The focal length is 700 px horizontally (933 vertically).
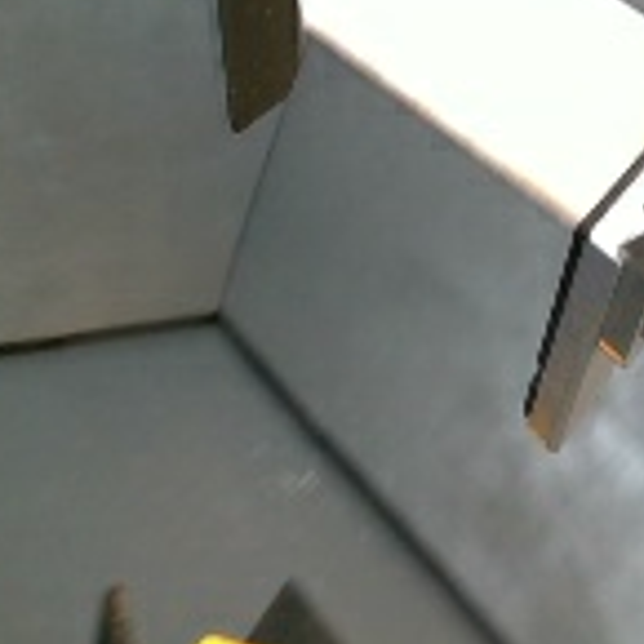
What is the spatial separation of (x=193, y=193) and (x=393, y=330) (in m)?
0.167

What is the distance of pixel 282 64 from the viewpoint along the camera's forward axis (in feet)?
0.506

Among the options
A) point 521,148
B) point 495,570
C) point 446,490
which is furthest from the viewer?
point 521,148

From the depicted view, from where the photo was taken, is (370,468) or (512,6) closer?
(370,468)

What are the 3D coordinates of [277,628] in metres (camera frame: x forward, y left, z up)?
(0.305, 0.020, -0.102)

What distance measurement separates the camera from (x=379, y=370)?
467 mm

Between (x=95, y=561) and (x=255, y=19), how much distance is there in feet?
0.810

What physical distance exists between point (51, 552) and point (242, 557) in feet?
0.312

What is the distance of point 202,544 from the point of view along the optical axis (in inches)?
14.32

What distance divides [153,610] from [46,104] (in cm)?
25.6

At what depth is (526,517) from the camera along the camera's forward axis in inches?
15.86

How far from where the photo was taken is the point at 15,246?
1.376 ft

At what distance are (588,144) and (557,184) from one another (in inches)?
1.37

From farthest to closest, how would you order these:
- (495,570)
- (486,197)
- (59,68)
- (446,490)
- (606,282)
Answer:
(486,197) > (59,68) > (446,490) > (495,570) > (606,282)

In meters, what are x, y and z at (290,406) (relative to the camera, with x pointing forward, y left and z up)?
(0.482, 0.021, -0.044)

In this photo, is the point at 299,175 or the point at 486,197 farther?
the point at 299,175

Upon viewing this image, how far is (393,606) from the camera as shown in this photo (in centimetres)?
38.1

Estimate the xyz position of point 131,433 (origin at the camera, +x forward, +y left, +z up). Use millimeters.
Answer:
(405, 110, -49)

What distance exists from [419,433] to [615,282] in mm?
344

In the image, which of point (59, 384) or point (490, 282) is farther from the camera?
point (490, 282)

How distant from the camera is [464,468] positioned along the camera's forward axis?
0.424 meters

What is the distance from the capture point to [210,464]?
0.411 meters

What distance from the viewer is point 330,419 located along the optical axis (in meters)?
0.460
